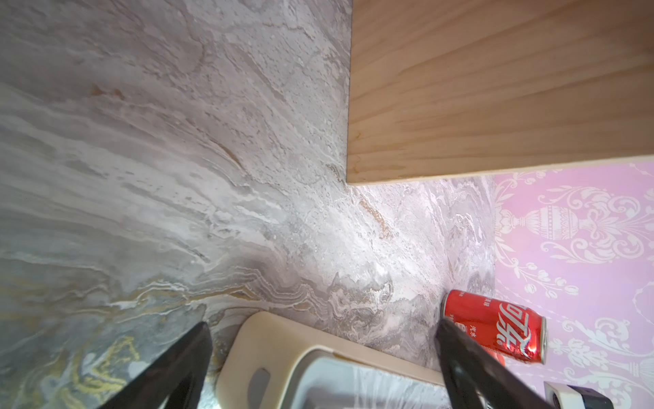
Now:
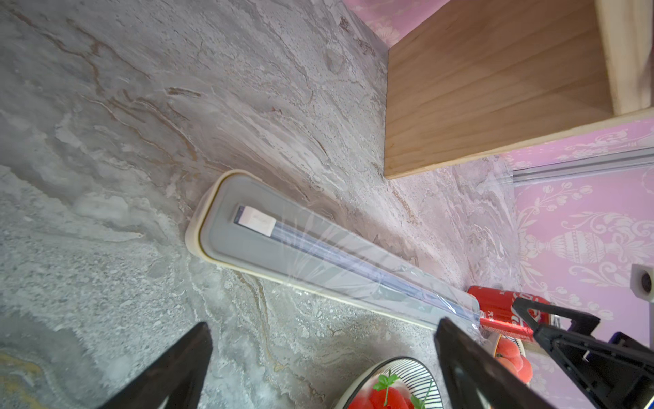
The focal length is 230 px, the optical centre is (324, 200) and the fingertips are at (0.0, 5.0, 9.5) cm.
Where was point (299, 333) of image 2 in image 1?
out of view
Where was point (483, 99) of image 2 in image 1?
[511, 69]
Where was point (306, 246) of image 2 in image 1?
out of view
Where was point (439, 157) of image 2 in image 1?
[431, 167]
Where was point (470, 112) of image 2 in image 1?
[486, 93]
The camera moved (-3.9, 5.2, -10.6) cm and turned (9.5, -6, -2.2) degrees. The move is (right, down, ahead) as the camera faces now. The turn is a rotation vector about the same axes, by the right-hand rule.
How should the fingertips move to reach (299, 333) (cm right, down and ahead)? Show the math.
Same point in image 1: out of view, so can't triangulate
Depth by eye ≈ 21.4 cm
Right of the camera ≈ -2.3 cm
Down from the camera ≈ 11.6 cm
From the fingertips = (right, down, depth) - fingertips = (-2.3, 11.6, 21.4) - (0.0, 5.0, 9.5) = (-2.3, 6.6, 11.9) cm
Would closing now pinch that exact spot? no
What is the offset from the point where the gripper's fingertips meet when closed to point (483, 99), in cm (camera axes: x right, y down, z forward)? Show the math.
Same point in image 1: (511, 69)
Lens distortion: small
Without the rotation = (511, 69) rotated by (-9.5, 6, 2.2) degrees = (542, 114)
Parallax in x = 542 - 483 = 59 px
Pixels from centre = 542 - 324 = 218 px
Depth = (focal length × move right - pixels from centre × move ahead) / parallax = (230 × (-3.9) - 218 × (-10.6)) / 59 = (-897 - (-2310.8)) / 59 = 1413.8 / 59 = 24.0 cm
Right of the camera ≈ 16.7 cm
Down from the camera ≈ -9.9 cm
From the fingertips = (right, down, depth) - fingertips = (16.7, -9.9, 24.0) - (0.0, 5.0, 9.5) = (16.7, -14.9, 14.5) cm
Would closing now pinch that exact spot? no
